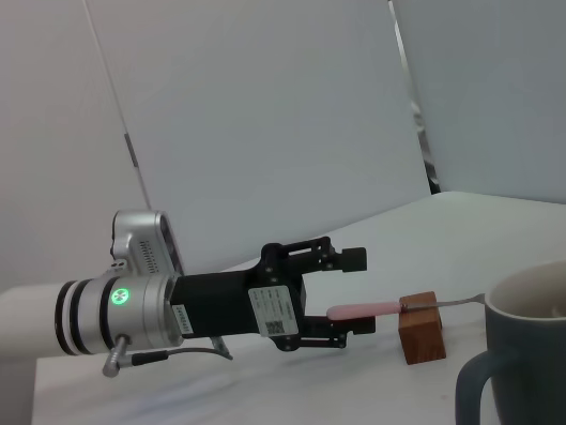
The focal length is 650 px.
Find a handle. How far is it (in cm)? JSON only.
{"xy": [338, 313], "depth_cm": 51.3}
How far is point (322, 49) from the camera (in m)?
0.944
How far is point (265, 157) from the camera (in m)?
0.920
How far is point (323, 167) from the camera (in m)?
0.952
